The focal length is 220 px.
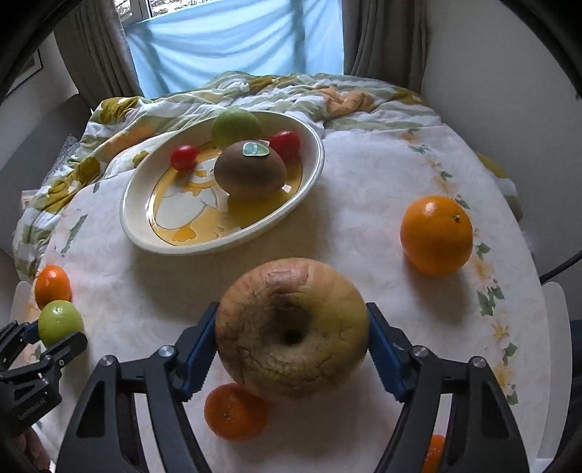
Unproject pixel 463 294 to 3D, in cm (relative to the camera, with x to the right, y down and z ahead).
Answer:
(13.5, 3.6, 13.5)

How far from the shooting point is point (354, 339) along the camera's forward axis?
0.08 meters

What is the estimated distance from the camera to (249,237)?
0.14 meters

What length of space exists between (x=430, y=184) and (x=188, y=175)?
10.25 inches

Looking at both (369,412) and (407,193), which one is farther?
(407,193)

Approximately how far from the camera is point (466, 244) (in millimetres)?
114

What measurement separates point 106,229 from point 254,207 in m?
0.19

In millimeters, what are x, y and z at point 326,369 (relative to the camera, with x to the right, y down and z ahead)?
(13, 47, 77)

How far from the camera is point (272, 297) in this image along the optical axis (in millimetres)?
86

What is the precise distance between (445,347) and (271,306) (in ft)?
0.42

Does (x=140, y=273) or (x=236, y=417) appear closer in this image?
(x=236, y=417)

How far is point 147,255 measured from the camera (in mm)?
173

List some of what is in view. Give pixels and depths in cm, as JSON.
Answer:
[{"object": "wrinkled yellow-brown apple", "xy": [291, 328], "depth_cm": 8.6}, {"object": "oval dish", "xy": [146, 226], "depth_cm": 17.2}, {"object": "kiwi", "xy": [251, 171], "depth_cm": 15.8}, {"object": "small tangerine", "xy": [235, 411], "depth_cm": 8.7}, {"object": "rumpled quilt", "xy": [291, 95], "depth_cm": 71.5}]

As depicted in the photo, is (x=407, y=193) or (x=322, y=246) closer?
(x=322, y=246)

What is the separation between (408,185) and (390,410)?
197 mm

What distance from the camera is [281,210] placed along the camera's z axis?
0.464ft

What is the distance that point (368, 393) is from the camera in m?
0.11

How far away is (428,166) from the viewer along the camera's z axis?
210 millimetres
